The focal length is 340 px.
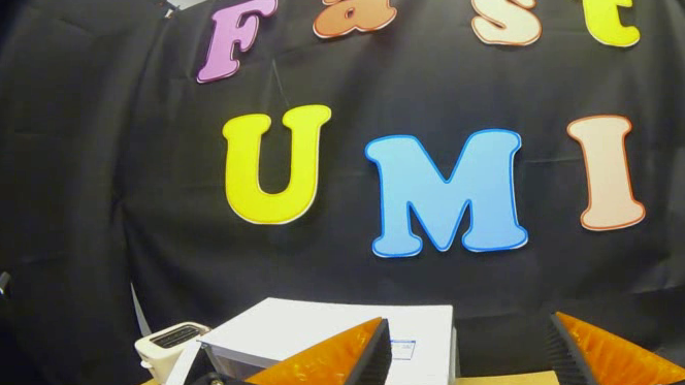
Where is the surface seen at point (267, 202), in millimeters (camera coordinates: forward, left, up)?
(797, 187, -29)

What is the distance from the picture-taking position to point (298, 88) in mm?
793

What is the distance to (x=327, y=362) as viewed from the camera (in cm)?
11.0

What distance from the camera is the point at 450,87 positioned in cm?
68.4

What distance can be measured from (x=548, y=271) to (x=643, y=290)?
25.8 centimetres

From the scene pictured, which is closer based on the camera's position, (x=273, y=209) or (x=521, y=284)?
(x=521, y=284)

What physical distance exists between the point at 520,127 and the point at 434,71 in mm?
248

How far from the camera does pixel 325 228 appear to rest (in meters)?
0.763

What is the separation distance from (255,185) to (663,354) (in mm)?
1120

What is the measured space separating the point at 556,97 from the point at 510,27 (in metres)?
0.240

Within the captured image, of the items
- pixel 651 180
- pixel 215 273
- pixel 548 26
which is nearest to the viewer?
pixel 651 180

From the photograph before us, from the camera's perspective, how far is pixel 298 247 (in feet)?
2.559

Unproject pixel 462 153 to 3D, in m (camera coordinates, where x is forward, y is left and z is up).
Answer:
(0.675, -0.258, 0.097)

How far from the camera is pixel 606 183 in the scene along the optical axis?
0.552 m

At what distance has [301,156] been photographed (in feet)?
2.544

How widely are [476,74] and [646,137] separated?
457 millimetres

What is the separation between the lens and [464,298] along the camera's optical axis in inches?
25.83

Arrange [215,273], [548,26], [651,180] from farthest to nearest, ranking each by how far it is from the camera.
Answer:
[215,273] > [548,26] > [651,180]

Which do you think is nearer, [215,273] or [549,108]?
[549,108]

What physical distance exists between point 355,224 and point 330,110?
0.991 feet

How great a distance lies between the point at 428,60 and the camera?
70.1cm

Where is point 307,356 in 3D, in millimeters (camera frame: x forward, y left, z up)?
(116, 19, -72)

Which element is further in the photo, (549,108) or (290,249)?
(290,249)
